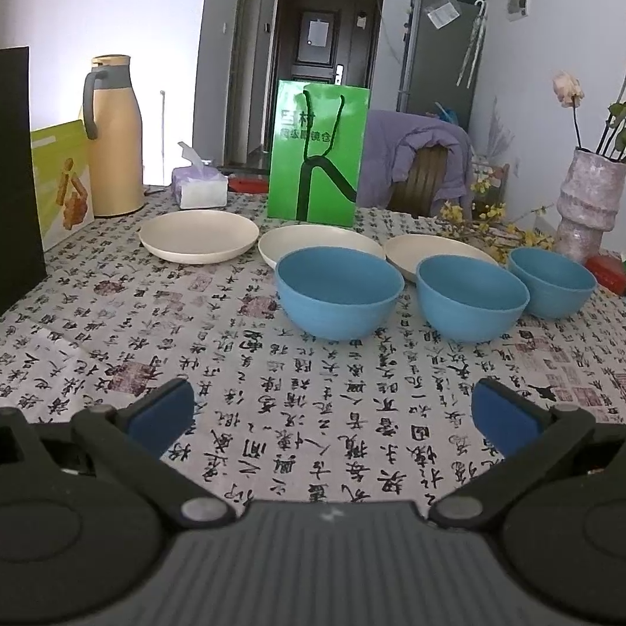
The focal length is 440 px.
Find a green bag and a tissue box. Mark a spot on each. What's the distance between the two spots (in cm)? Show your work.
Green bag: pixel (320, 121), depth: about 81.4 cm
Tissue box: pixel (197, 187), depth: about 87.8 cm
Difference across the image: about 28.6 cm
Depth difference = 87.8 - 81.4 = 6.4 cm
Distance = sqrt(difference across the image^2 + depth difference^2) = sqrt(28.6^2 + 6.4^2) = 29.3 cm
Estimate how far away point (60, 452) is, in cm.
7.9
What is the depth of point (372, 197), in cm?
152.3
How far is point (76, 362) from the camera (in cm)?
41.5
